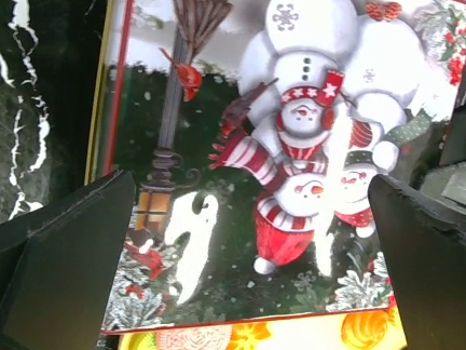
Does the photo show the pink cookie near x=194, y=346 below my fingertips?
Yes.
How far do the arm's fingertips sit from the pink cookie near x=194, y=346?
14.0 cm.
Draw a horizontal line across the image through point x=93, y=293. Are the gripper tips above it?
Yes.
